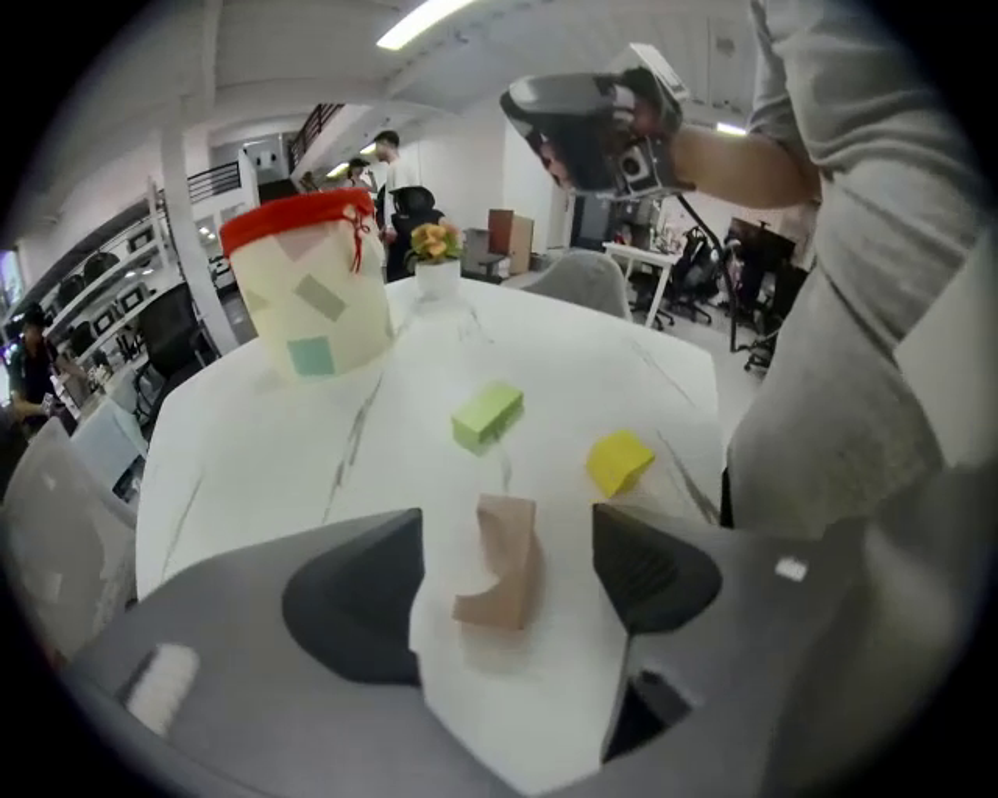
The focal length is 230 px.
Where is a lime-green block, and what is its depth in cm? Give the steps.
Pixel: (487, 415)
Opposite edges: (457, 442), (517, 389)
Size in the image = √((517 - 457)² + (442 - 389)²) = 80 px
Physical size ≈ 6.8 cm
Depth = focal length × physical size / size in the image = 230 × 6.8 / 80 = 19.6 cm
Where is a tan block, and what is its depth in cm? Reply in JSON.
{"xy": [501, 560], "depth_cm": 11.3}
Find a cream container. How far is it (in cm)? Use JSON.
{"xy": [306, 290], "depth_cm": 17.2}
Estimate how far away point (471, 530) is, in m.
0.131
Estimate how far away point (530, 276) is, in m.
3.614
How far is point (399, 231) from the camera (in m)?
1.241
